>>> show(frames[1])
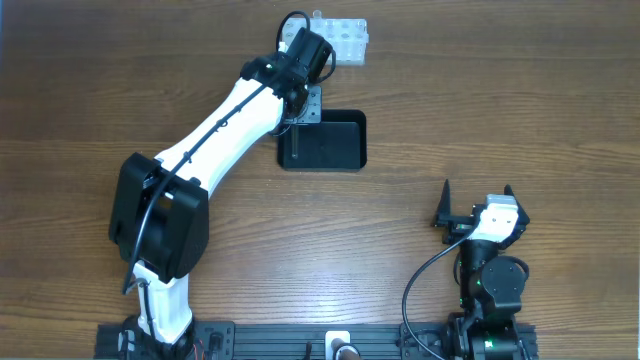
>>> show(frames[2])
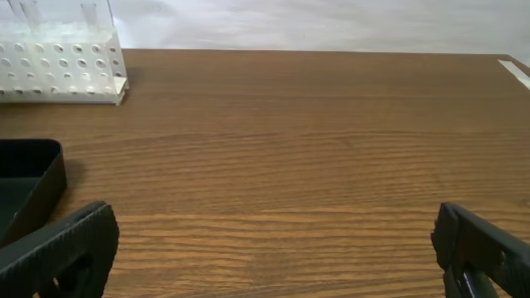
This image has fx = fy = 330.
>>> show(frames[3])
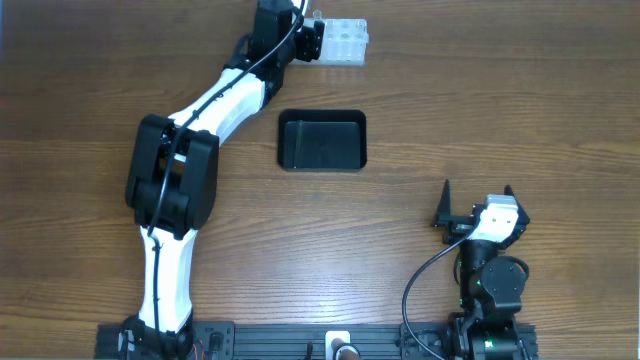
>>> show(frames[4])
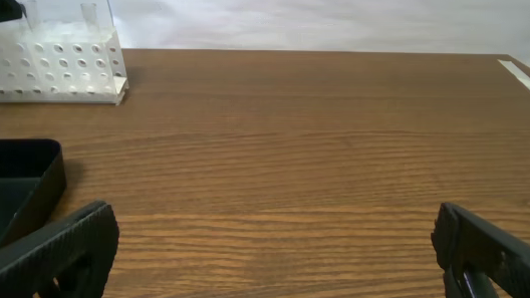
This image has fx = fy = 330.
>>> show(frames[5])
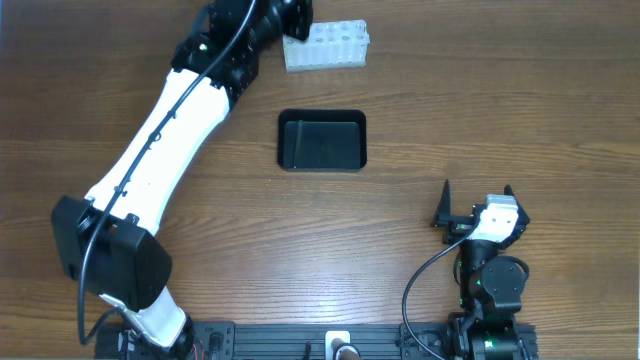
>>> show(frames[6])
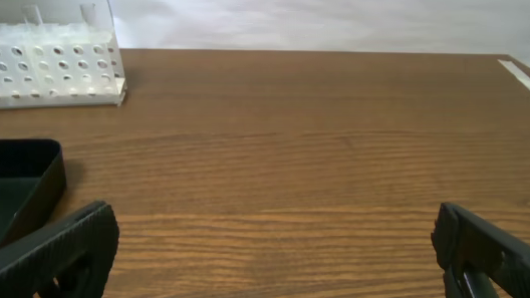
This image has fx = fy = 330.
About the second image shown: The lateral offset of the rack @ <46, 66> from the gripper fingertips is 29.9 cm to the left.
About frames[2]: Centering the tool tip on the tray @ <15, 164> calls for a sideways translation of 25.9 cm to the left.
